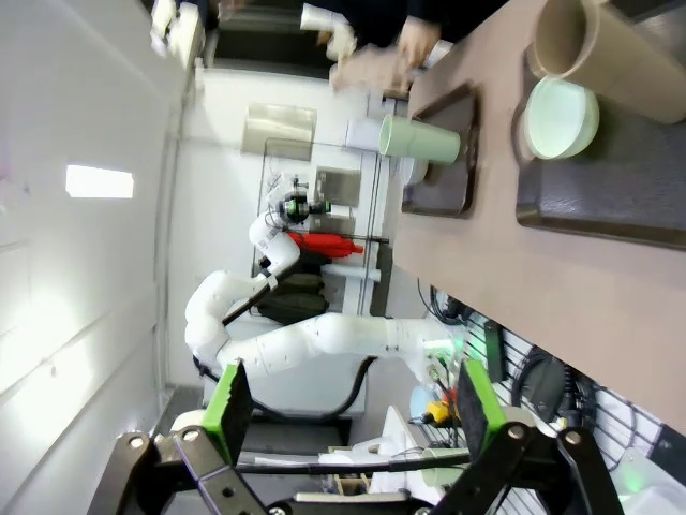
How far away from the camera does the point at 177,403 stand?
14.026 ft

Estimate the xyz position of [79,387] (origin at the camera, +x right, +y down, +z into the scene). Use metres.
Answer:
(-1.915, 0.862, 2.227)

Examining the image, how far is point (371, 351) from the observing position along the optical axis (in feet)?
3.26

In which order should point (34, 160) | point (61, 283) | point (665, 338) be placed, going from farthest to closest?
point (61, 283), point (34, 160), point (665, 338)

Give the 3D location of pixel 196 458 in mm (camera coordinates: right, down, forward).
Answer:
(-38, 48, 85)

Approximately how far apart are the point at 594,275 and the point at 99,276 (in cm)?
307.8

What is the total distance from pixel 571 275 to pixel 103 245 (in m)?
3.06

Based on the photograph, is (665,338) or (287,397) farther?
(287,397)

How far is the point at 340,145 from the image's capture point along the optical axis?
4250mm

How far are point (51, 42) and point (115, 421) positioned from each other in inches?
117.77

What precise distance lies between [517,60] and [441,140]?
0.789 ft

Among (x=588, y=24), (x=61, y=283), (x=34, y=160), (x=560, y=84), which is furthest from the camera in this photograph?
(x=61, y=283)

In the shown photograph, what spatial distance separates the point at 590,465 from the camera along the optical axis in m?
0.08

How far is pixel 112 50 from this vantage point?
212.7 centimetres

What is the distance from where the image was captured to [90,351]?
243.1 cm

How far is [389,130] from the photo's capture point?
78.9 centimetres

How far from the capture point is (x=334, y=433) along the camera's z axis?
16.353 feet

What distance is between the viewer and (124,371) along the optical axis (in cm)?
310.4

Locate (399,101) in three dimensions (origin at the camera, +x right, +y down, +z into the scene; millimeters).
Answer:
(541, -1733, 3801)

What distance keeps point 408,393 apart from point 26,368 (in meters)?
2.88

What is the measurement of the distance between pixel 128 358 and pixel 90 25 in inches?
111.61

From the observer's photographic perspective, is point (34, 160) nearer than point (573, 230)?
No

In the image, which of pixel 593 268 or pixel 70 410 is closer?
pixel 593 268
